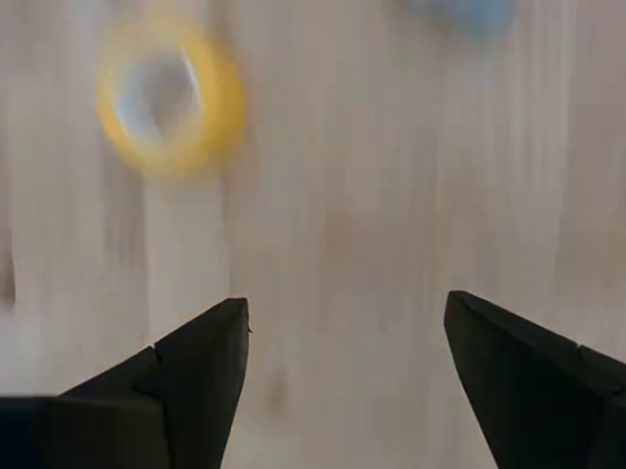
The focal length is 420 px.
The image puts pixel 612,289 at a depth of 16 centimetres.
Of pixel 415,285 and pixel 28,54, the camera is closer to pixel 415,285.
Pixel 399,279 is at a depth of 18 centimetres.
